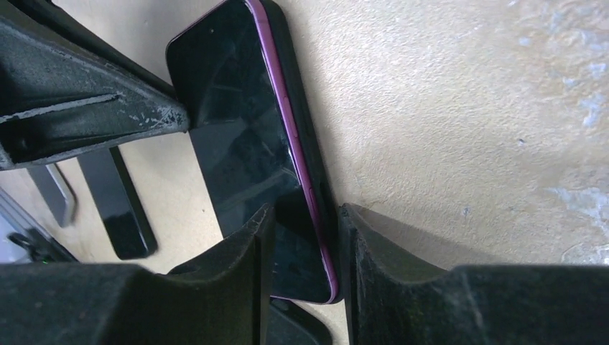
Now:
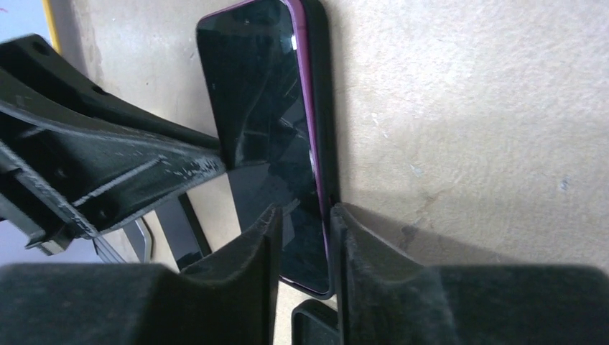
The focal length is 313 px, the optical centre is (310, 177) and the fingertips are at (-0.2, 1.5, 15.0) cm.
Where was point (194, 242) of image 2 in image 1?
[126, 201]
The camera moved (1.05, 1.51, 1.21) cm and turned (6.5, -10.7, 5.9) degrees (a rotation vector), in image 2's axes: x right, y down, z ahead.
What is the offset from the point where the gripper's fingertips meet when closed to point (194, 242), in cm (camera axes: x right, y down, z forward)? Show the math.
Same point in image 1: (126, 201)
Lens distortion: too large to triangulate
Depth ≈ 27.4 cm
Right of the camera = (x − centre x) × depth / focal length = (194 − 310) × 27.4 / 313 = -10.2 cm
Down from the camera = (y − centre y) × depth / focal length = (242 − 177) × 27.4 / 313 = 5.7 cm
From the fingertips = (right, down, depth) − fingertips = (-10.2, 5.7, 27.4) − (-0.2, 1.5, 15.0) = (-10.0, 4.2, 12.4) cm
Would the fingertips close on that exact spot? no
